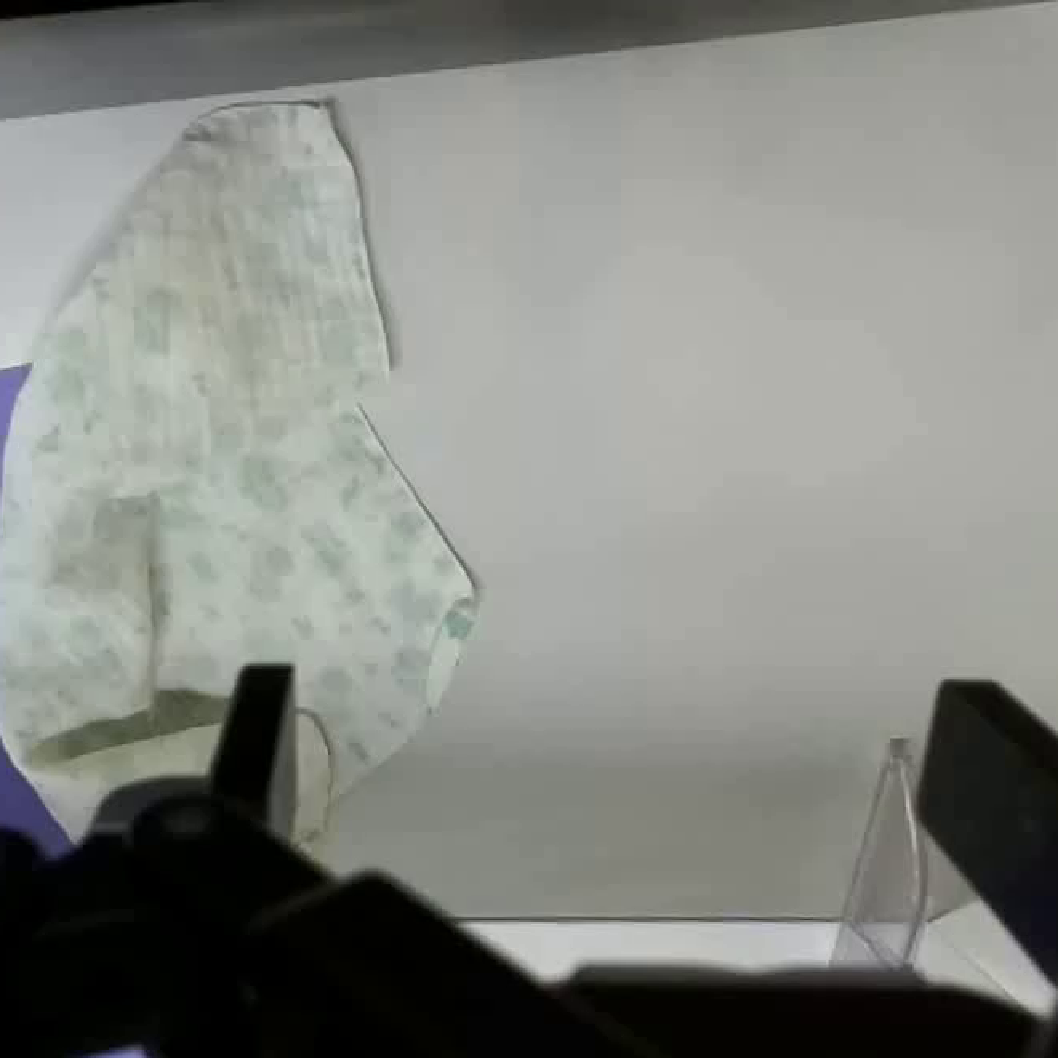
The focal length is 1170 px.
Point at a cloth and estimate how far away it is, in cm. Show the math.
Pixel: (216, 541)
Opposite edges: (4, 465), (399, 473)
Size in the image = √((399 − 4)² + (473 − 465)²) = 395 px
True size ≈ 16.2 cm
Depth = focal length × true size / size in the image = 1170 × 16.2 / 395 = 48.0 cm
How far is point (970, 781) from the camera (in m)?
0.149
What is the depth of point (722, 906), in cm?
60.2
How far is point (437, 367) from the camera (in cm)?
49.3
